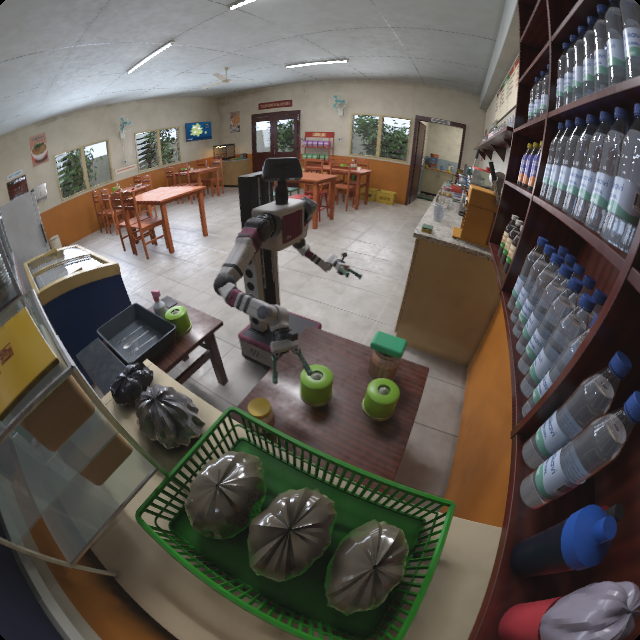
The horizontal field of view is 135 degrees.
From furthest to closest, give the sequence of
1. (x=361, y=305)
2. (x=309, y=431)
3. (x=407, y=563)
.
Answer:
(x=361, y=305) > (x=309, y=431) > (x=407, y=563)

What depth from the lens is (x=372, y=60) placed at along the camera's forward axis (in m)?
2.93

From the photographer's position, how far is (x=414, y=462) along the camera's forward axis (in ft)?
4.04

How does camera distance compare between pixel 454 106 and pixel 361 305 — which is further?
pixel 454 106

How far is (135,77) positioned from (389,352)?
5.50 metres

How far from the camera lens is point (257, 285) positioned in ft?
4.67

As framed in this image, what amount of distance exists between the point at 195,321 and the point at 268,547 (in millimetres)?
1268

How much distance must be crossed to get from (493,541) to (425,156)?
9133 mm

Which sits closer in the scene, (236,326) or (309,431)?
(309,431)

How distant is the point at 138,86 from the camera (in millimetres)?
2907

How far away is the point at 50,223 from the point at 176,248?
3731mm

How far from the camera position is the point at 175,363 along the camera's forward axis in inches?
43.87

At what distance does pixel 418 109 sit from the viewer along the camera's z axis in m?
4.21

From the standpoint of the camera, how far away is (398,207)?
538.4 centimetres

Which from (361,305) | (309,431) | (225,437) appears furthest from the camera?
(361,305)

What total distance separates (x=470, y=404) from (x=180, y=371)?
6.113 feet

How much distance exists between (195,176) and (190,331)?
24.157 feet

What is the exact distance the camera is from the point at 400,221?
4.50 m

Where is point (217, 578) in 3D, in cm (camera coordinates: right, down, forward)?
(-14.9, 37.6, 24.5)

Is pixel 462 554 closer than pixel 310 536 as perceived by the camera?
No

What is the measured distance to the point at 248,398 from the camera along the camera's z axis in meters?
0.99

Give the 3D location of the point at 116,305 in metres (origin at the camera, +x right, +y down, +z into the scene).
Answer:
(-1.400, -0.100, 1.495)

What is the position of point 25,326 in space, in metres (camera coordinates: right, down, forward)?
(-0.399, 0.009, 0.209)
